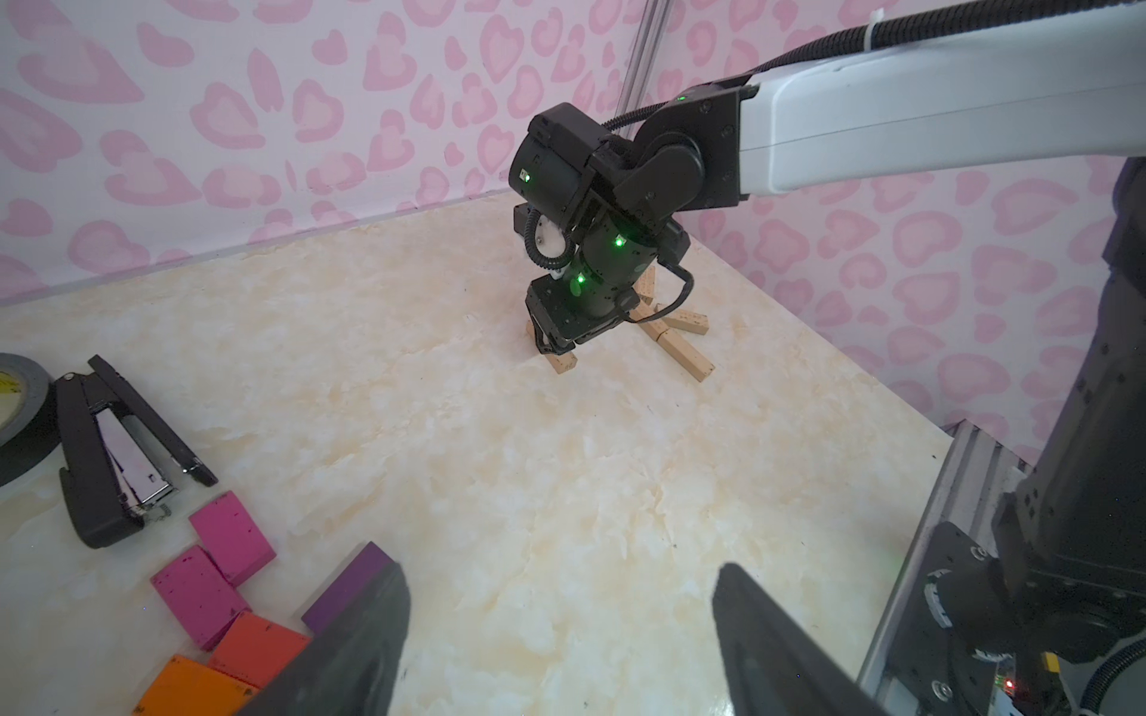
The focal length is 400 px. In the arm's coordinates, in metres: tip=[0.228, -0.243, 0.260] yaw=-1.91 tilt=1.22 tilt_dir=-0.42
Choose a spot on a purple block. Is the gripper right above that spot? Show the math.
Purple block: pixel (348, 573)
Going straight down, the gripper lands at: (483, 693)
Error right in the picture ≈ -0.107 m
Error up in the picture ≈ 0.063 m
Picture right, in the arm's axes = (cos(yaw), sin(yaw)) = (cos(-1.91), sin(-1.91)) = (-0.333, -0.943)
Picture up, in the arm's axes = (-sin(yaw), cos(yaw)) = (0.943, -0.333)
Move = error right × picture right + error up × picture up = -0.107 × (-0.333, -0.943) + 0.063 × (0.943, -0.333) = (0.095, 0.080) m
Target = tip + move = (0.228, -0.243) + (0.095, 0.080) = (0.323, -0.163) m
Length of the move = √(0.095² + 0.080²) = 0.124 m
Lined up (within 0.02 m)? 0.124 ≥ 0.02, so no
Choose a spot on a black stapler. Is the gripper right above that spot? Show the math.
Black stapler: pixel (119, 446)
Going straight down, the gripper lands at: (483, 693)
Error right in the picture ≈ -0.293 m
Error up in the picture ≈ 0.132 m
Picture right, in the arm's axes = (cos(yaw), sin(yaw)) = (cos(-1.91), sin(-1.91)) = (-0.333, -0.943)
Picture up, in the arm's axes = (-sin(yaw), cos(yaw)) = (0.943, -0.333)
Move = error right × picture right + error up × picture up = -0.293 × (-0.333, -0.943) + 0.132 × (0.943, -0.333) = (0.222, 0.232) m
Target = tip + move = (0.228, -0.243) + (0.222, 0.232) = (0.450, -0.011) m
Length of the move = √(0.222² + 0.232²) = 0.321 m
Lined up (within 0.02 m)? 0.321 ≥ 0.02, so no
